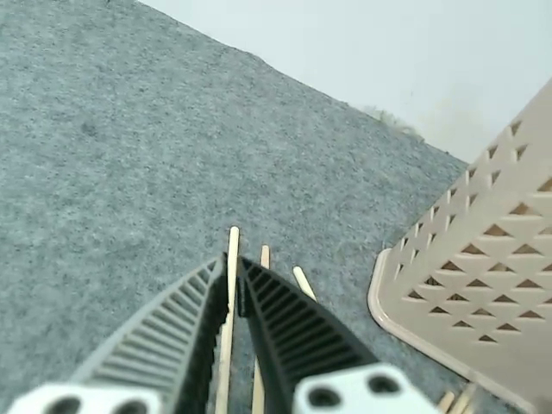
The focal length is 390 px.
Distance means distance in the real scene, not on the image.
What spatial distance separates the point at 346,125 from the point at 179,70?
16.3 centimetres

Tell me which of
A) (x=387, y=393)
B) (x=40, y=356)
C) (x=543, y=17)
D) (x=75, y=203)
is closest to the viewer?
(x=387, y=393)

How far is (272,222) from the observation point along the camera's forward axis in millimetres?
274

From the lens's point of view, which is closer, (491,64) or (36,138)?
(36,138)

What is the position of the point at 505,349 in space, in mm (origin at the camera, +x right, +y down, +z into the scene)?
(128, 79, 218)

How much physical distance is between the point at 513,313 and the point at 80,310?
8.62 inches

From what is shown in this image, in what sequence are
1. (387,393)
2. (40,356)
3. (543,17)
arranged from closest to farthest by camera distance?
(387,393)
(40,356)
(543,17)

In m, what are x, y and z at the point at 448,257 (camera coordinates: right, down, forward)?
(0.090, 0.026, 0.204)

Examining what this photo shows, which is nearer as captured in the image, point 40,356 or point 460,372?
point 40,356

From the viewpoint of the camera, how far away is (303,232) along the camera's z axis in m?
0.28

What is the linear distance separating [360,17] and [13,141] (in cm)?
29.4

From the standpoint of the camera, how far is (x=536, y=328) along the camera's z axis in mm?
200

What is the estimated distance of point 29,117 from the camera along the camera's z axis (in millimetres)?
255

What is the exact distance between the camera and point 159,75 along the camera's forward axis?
0.33 m

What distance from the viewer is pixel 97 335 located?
19.0cm

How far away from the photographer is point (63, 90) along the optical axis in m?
0.28

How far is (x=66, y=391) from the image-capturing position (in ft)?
0.23

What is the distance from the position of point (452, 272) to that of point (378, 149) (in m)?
0.19

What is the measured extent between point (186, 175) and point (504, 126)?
321 mm

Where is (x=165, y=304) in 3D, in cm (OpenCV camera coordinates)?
(-2.9, 2.5, 10.2)

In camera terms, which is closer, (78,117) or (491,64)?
(78,117)

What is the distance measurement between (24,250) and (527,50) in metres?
0.41

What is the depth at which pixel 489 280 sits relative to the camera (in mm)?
196
